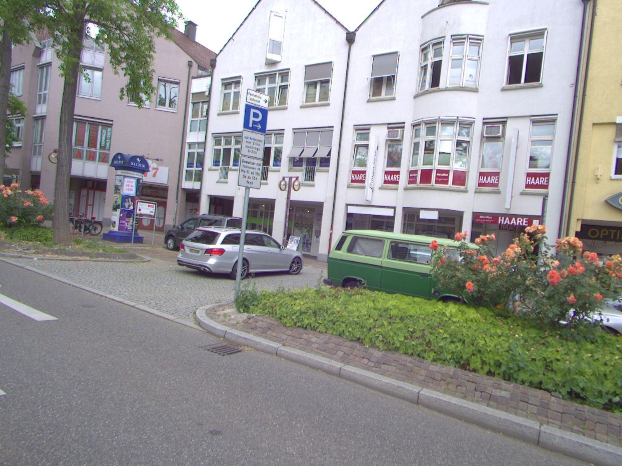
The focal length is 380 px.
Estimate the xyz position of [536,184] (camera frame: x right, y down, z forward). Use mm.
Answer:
(9073, -1893, 14945)

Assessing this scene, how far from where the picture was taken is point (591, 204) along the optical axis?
13785 mm

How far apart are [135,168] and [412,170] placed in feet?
43.4

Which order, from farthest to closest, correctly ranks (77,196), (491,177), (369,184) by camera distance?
(77,196) → (369,184) → (491,177)

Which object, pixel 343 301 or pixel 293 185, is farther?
pixel 293 185

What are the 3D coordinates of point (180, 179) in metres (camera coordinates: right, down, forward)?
(-9.42, -3.74, 28.51)

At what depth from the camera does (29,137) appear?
95.3ft

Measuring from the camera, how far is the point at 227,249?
11447mm

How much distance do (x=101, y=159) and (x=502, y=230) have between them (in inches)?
1040

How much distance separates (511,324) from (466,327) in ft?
2.32

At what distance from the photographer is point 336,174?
19958 mm

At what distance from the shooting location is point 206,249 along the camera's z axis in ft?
36.8

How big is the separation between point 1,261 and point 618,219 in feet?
62.6

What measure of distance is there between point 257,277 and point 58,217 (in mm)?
6655

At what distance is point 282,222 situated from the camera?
21.7 m

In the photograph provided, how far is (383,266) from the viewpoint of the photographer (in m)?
9.17

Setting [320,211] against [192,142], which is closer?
[320,211]

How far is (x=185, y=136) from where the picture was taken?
93.8 ft

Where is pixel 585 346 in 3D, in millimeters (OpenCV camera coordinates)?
(3278, 1303, 4368)

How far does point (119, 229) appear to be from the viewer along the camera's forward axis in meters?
19.0

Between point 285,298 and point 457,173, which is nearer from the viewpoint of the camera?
point 285,298

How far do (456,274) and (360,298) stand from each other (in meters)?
1.80

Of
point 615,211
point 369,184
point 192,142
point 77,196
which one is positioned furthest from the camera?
point 77,196
